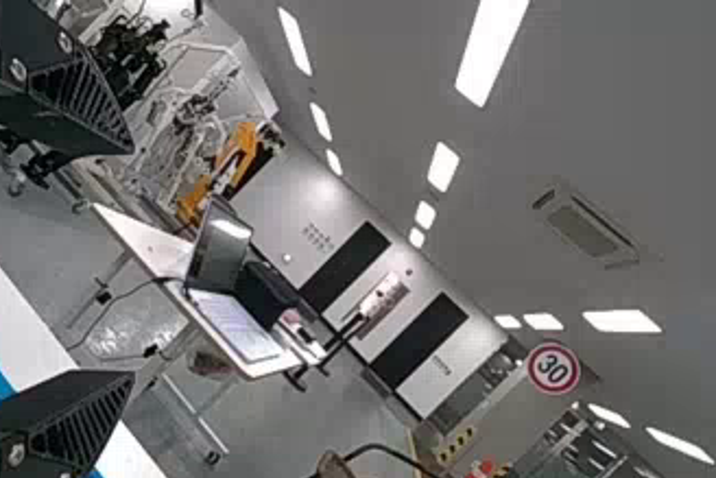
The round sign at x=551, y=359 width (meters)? 0.496 meters
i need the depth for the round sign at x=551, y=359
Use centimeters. 433.8 centimeters
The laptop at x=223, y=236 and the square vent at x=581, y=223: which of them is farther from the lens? the square vent
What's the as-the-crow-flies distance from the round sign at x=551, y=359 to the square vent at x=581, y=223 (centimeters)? 132.9 centimeters
